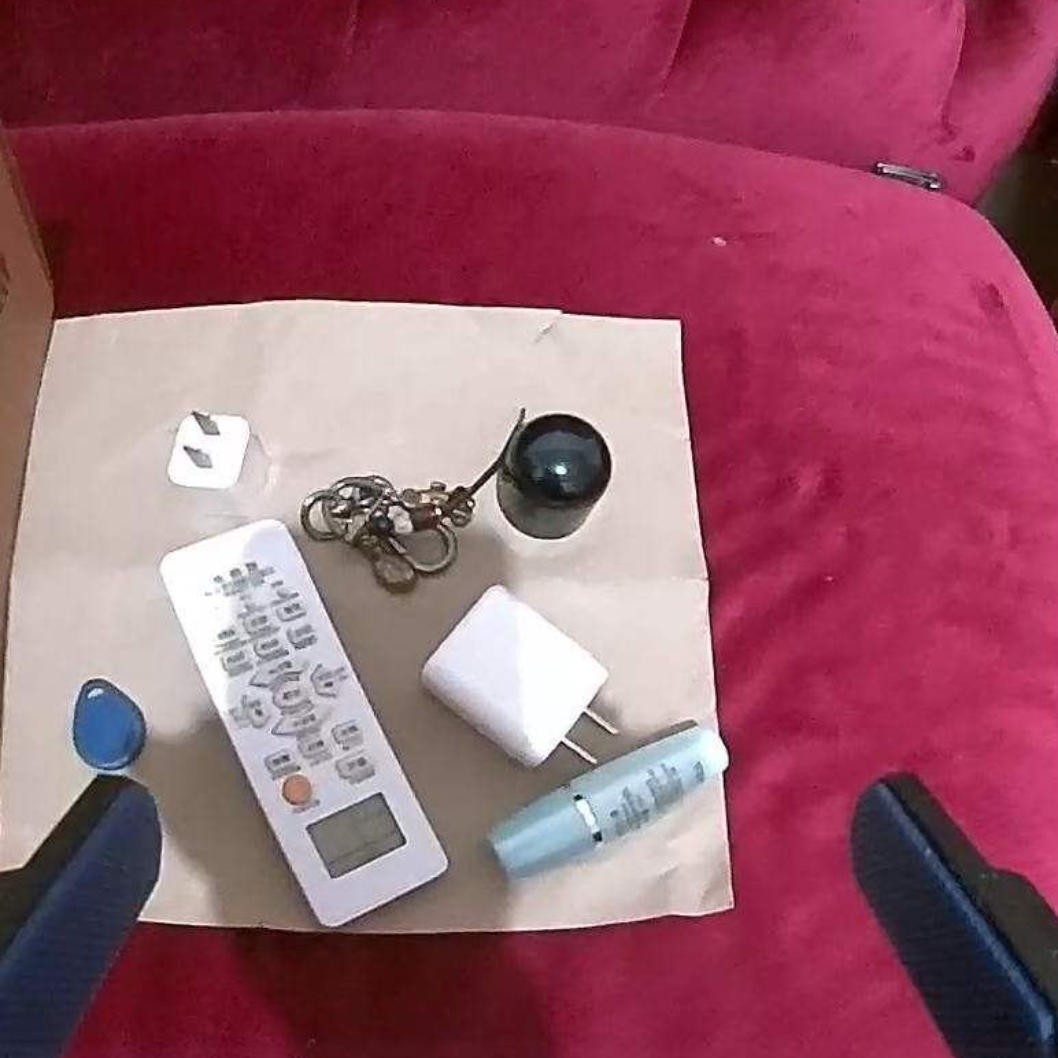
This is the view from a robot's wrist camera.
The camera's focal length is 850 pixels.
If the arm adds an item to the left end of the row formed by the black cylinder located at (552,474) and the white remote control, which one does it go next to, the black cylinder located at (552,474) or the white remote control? The white remote control.
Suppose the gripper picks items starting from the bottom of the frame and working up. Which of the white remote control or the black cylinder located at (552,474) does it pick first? The white remote control.
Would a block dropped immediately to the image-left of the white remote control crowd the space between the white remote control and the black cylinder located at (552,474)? No.
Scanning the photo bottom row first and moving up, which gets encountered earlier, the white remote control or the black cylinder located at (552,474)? The white remote control.
